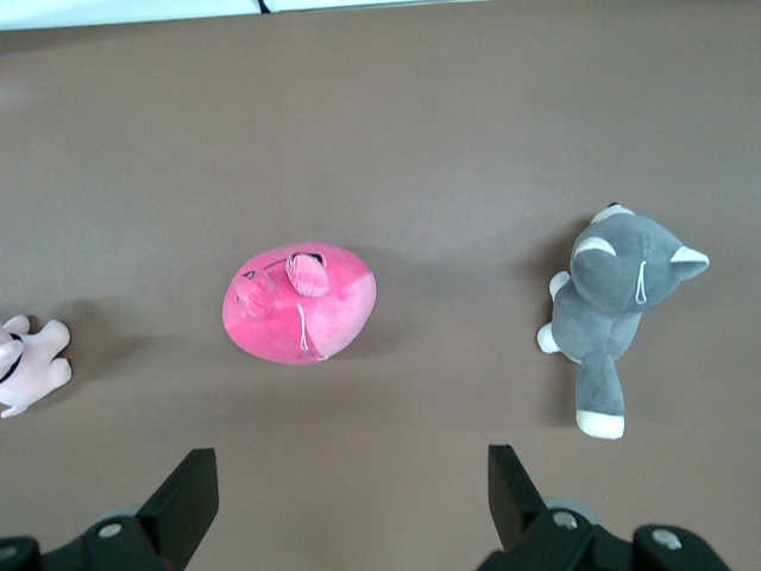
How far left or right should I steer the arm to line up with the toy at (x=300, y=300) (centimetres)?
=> left by 7.5 cm
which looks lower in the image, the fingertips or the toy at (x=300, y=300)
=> the fingertips
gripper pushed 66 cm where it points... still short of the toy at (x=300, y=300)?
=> no
